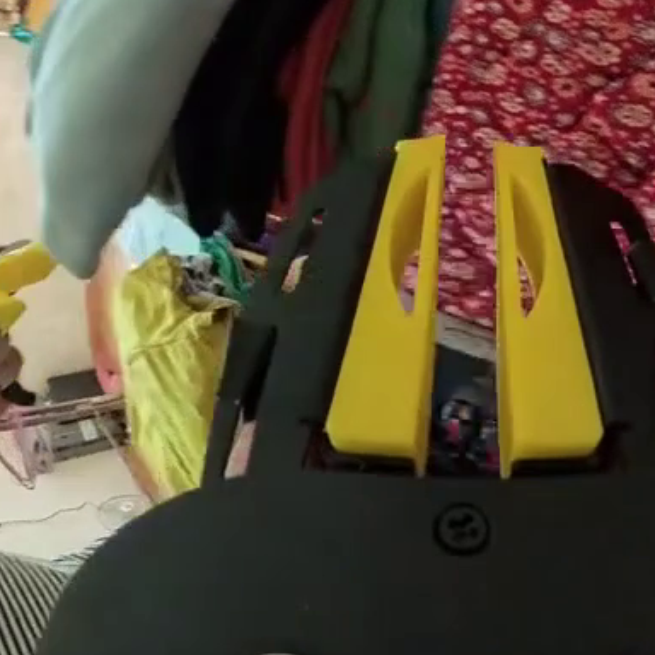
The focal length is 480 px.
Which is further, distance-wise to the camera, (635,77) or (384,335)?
(635,77)

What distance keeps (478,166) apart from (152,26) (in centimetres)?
30.3

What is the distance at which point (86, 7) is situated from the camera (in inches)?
14.70

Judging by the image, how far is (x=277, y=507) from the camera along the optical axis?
0.197ft

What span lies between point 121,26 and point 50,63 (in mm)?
112

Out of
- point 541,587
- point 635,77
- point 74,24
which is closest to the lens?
point 541,587

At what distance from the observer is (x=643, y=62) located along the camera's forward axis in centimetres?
20.3

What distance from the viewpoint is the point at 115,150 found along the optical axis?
39.3 centimetres

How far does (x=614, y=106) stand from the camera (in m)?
0.23

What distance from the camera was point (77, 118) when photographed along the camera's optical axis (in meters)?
0.39

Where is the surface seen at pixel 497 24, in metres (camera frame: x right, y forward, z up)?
(0.107, 0.258, 0.199)

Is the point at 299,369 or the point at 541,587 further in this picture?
the point at 299,369

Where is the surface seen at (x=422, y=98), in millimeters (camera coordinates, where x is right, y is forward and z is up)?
(98, 478, 250)

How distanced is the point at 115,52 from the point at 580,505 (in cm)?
45.8

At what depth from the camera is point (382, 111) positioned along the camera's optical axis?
49.2cm

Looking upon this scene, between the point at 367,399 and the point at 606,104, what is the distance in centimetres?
26.7

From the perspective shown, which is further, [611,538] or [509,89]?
[509,89]

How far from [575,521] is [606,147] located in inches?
10.91

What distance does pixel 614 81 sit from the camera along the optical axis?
222 mm

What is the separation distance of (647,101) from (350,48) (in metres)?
0.33

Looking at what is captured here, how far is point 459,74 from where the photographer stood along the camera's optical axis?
11.66 inches

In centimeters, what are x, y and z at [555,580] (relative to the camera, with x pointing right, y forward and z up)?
(2.2, 4.8, -3.0)

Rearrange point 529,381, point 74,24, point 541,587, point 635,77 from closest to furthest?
point 541,587, point 529,381, point 635,77, point 74,24
